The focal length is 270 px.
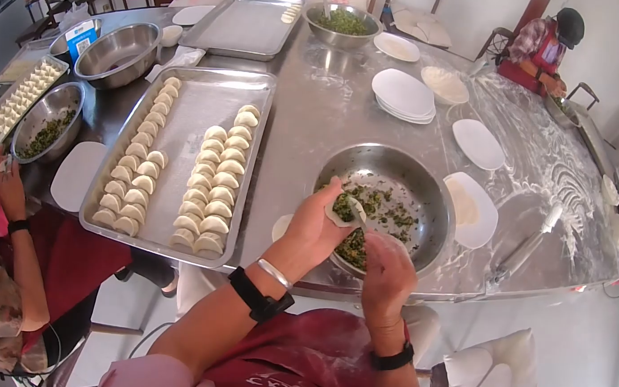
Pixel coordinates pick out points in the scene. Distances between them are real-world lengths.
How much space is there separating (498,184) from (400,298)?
1.862 feet

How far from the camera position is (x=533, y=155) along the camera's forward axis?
78.2 centimetres

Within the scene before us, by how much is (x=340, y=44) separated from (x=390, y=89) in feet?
0.971

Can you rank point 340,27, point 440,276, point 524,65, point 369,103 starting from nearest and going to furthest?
point 440,276
point 369,103
point 340,27
point 524,65

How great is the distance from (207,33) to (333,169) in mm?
706

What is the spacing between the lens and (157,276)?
2.869ft

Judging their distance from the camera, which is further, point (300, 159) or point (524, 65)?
point (524, 65)

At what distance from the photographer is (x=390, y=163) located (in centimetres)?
55.9

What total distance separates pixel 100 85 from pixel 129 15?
0.555 m

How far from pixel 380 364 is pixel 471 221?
417mm

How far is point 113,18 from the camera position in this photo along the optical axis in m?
0.793

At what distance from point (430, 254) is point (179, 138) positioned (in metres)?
0.583

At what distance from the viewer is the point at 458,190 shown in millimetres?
592

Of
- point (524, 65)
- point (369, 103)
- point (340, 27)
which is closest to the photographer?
point (369, 103)

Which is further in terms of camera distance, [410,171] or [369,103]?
[369,103]

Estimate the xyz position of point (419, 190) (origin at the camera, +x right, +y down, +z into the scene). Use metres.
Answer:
(0.233, -0.005, 0.546)

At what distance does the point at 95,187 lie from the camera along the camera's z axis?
45.2 cm

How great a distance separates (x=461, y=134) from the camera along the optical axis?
708mm

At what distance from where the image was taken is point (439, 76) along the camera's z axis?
0.795 m

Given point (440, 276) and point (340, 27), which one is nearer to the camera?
point (440, 276)

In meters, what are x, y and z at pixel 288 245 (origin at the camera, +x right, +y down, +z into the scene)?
(-0.025, 0.062, 0.323)

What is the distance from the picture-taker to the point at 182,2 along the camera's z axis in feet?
3.988

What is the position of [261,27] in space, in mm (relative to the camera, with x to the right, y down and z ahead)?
(-177, -614, 871)
